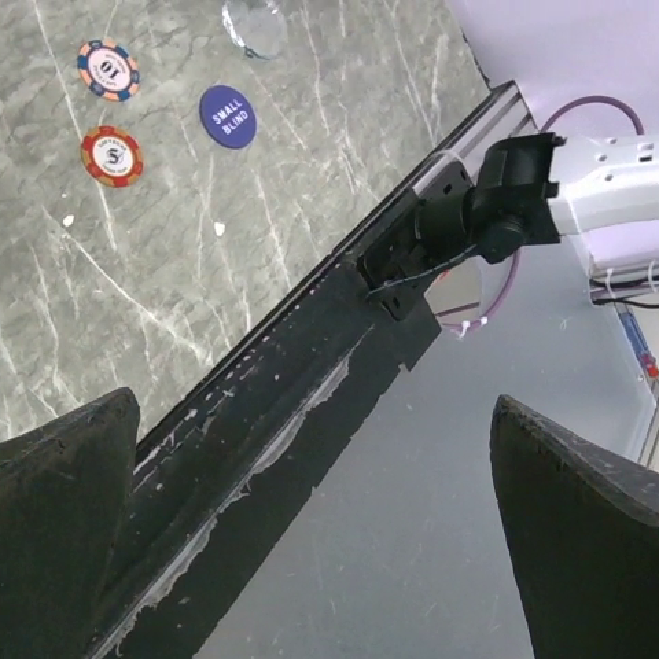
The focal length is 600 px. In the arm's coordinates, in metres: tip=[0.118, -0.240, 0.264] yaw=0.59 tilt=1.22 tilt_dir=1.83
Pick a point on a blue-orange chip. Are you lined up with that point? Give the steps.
Blue-orange chip: pixel (110, 74)
Where the gripper would land if lowered vertically: (29, 429)
Offset right in the image ≈ 0.020 m
Offset up in the image ≈ 0.231 m
Image right, in the arm's axes = (cos(yaw), sin(yaw)) = (cos(0.59), sin(0.59)) = (0.831, 0.556)
Image up, in the arm's axes = (-sin(yaw), cos(yaw)) = (-0.556, 0.831)
Move = offset right × image right + offset up × image up = 0.020 × (0.831, 0.556) + 0.231 × (-0.556, 0.831) = (-0.112, 0.203) m
New position = tip + move = (0.118, -0.240) + (-0.112, 0.203) = (0.006, -0.037) m
Distance to move = √((-0.112)² + 0.203²) = 0.232 m
Lined up (within 0.02 m)? 0.232 ≥ 0.02, so no
